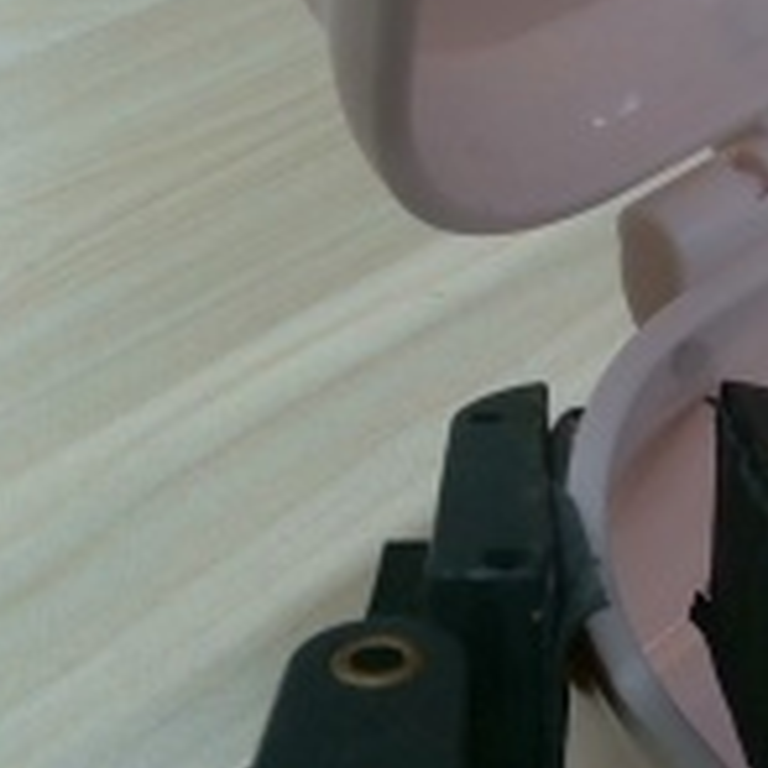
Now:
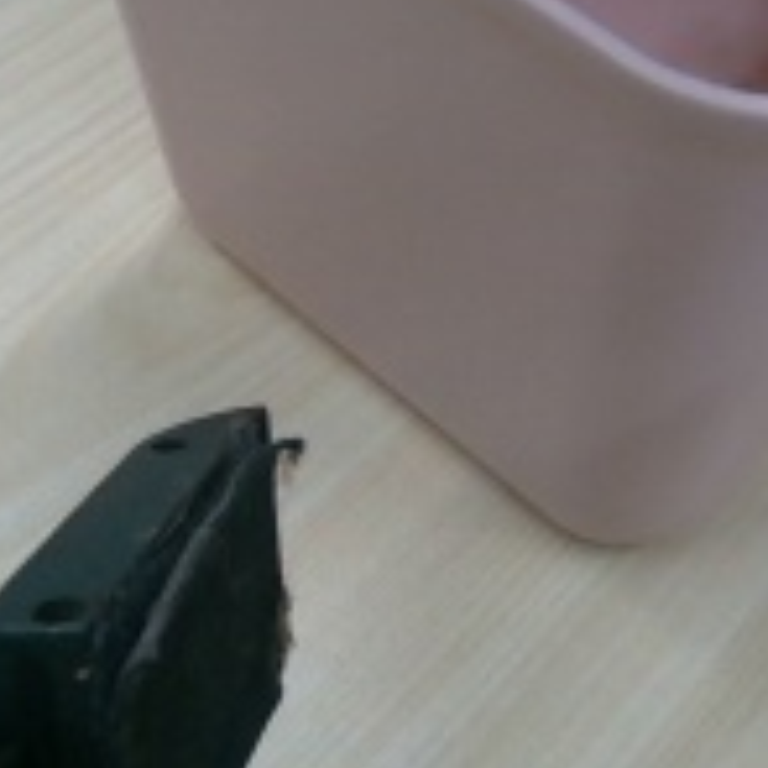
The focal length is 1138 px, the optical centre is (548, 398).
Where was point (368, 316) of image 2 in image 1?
out of view
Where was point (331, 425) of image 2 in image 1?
out of view
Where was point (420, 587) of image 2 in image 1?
out of view
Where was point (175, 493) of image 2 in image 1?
on the gripper
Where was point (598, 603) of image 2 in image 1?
out of view
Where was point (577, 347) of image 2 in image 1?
out of view
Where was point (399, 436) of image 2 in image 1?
out of view
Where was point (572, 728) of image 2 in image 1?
out of view
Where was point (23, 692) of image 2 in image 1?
on the gripper
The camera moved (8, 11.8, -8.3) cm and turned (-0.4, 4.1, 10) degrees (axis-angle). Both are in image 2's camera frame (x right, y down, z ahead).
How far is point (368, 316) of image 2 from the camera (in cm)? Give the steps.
Match in image 1: out of view, so can't triangulate
Depth by eye ≈ 22.4 cm
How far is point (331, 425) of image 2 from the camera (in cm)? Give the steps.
Match in image 1: out of view, so can't triangulate
Depth by eye ≈ 24.4 cm
